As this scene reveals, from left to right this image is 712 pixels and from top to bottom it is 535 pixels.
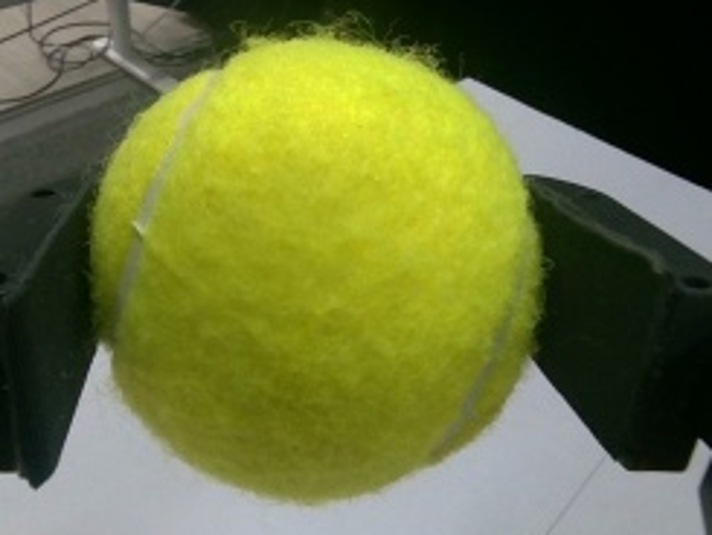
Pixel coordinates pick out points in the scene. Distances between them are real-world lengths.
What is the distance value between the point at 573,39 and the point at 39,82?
5.051ft

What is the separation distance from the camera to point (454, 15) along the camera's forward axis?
143.7 cm

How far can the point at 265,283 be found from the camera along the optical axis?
7.5 cm

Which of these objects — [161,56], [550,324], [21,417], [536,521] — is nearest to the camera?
[21,417]

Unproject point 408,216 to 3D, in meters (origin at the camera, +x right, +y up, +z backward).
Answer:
(0.006, 0.006, -0.079)

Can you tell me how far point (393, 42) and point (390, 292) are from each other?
5.255 feet

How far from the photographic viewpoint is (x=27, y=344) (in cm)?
7.3

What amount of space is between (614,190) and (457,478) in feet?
1.097

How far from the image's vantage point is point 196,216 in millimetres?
76

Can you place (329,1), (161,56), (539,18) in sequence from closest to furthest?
(539,18)
(329,1)
(161,56)

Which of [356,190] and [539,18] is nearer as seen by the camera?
[356,190]

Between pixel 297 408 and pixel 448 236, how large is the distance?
0.029 m

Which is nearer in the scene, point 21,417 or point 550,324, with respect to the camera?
point 21,417

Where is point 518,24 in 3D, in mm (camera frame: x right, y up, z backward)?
(319, 485, -1319)

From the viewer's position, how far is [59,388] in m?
0.083

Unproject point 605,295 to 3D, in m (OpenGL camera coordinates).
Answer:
(0.034, -0.004, -0.092)

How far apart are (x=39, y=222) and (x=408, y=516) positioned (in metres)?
0.277

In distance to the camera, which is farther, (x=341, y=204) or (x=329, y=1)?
(x=329, y=1)

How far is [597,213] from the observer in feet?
0.321

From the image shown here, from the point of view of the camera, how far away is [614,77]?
46.99 inches

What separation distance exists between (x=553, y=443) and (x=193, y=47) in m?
2.091

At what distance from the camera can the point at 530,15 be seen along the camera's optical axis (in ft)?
4.235

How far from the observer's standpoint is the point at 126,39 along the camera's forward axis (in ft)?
6.361
